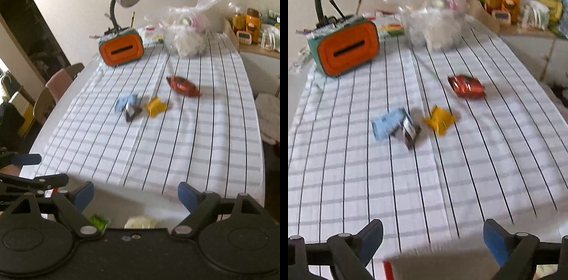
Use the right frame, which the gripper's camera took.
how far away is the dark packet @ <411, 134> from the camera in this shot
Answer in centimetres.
Roughly 41.6 cm.

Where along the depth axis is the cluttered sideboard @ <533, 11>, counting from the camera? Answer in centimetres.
Roughly 65.2 cm.

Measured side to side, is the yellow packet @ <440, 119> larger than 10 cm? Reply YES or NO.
NO.

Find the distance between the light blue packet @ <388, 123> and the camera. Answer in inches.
Roughly 17.8 in.

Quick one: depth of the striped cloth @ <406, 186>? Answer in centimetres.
Roughly 39.0 cm.

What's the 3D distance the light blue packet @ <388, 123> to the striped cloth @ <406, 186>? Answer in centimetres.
Roughly 14.6 cm.

